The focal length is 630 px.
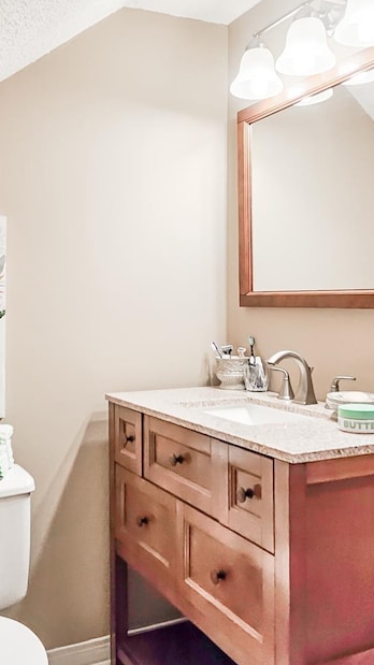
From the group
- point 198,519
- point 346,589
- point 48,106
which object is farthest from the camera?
point 48,106

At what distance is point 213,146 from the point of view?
242 centimetres

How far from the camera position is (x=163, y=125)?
2304 millimetres

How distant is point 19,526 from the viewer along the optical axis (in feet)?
5.76

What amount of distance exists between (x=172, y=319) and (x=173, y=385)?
244 millimetres

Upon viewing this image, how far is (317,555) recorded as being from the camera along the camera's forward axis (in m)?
1.36

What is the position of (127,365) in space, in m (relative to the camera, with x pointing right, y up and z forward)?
(-0.22, -0.12, 2.26)

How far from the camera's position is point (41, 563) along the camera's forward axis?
83.8 inches

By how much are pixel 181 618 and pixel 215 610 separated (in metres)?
0.94

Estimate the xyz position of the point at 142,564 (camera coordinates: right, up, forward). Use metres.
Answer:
(-0.14, -0.72, 1.97)

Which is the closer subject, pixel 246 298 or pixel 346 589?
pixel 346 589

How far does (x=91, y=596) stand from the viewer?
7.28 ft

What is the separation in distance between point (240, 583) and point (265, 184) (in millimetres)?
1359

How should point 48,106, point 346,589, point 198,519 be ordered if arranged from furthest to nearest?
point 48,106
point 198,519
point 346,589

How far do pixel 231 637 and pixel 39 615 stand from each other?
0.89 meters

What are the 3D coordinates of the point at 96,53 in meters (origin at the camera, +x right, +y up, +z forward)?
(-0.32, 0.97, 2.15)

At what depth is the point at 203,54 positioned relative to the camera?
2379 millimetres

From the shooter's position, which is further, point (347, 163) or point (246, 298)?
point (246, 298)

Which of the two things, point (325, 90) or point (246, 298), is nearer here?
point (325, 90)

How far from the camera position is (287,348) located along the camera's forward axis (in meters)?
2.16

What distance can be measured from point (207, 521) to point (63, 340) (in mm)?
835

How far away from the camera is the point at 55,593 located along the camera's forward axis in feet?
7.07

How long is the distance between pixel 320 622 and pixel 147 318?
3.98 ft
